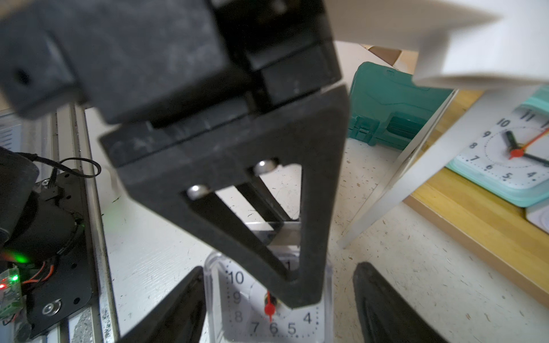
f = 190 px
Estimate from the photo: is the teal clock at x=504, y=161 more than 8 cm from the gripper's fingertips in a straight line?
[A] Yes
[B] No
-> A
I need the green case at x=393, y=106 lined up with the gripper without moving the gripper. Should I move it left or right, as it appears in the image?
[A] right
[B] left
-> B
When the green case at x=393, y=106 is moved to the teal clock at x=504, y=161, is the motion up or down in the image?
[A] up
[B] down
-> B
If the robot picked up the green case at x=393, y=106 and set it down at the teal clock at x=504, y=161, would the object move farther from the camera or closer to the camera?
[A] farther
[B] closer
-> B
